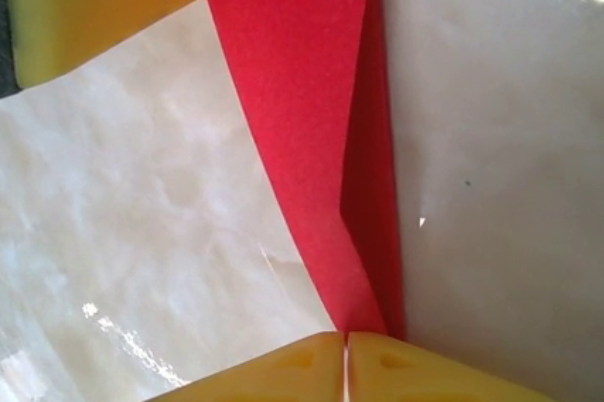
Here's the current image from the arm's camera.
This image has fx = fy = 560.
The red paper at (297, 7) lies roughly 6 centimetres from the fingertips.
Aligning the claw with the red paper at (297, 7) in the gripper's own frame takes 1 centimetre to the left and 6 centimetres up.
